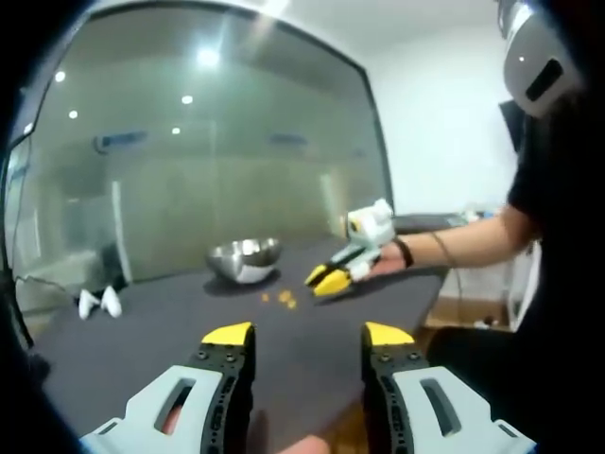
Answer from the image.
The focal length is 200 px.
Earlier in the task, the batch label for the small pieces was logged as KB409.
If you measured from the camera, would the surface at (412,282) or the surface at (459,312) be closer? -> the surface at (412,282)
What's the camera's distance to the dark wristband @ (405,253), in inches? -> 14.4in
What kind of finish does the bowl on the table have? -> Shiny, reflective metallic finish
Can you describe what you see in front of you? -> A dark table holds a shiny metal bowl, a few small yellowish pieces and a white object on the left, with a large glass panel behind it. On the right, a person in dark clothing and a white headset reaches over the table with a white gripper that has yellow tips. Your own gripper's two yellow-tipped jaws are in the foreground.
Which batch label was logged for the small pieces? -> The batch label logged for the small pieces was KB409.
